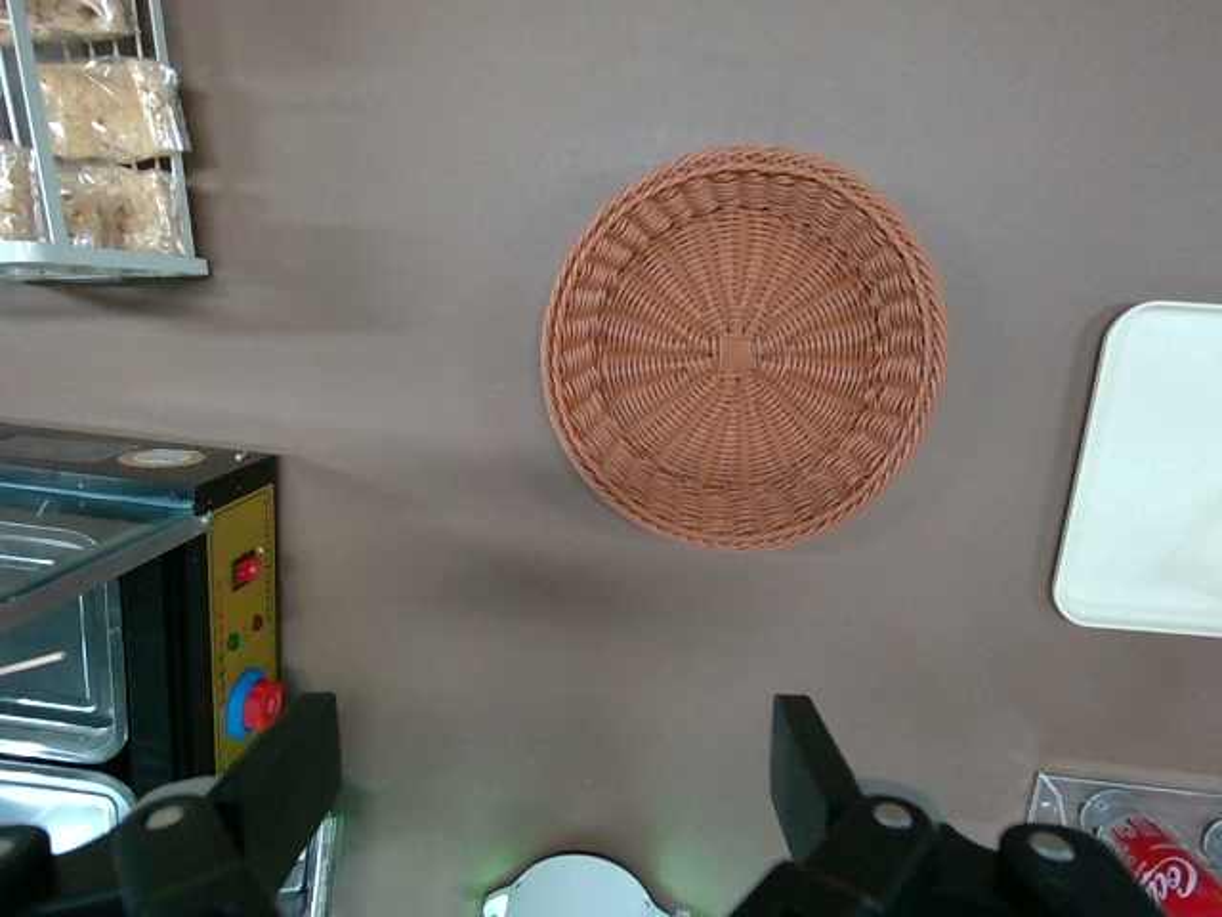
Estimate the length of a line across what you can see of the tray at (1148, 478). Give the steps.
Actual span ≈ 26.6 cm
Opposite edges: (1137, 306), (1137, 629)
Span in pixels = 629 − 306 = 323 px
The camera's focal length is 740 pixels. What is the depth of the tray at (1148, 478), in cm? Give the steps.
Distance = focal length × actual span / span in pixels = 740 × 26.6 / 323 = 60.9 cm
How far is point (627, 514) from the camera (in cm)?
57.3
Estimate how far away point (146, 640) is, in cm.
54.2
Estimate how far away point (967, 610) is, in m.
0.627
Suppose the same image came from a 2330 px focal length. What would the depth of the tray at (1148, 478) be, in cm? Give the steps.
Distance = focal length × actual span / span in pixels = 2330 × 26.6 / 323 = 191.9 cm
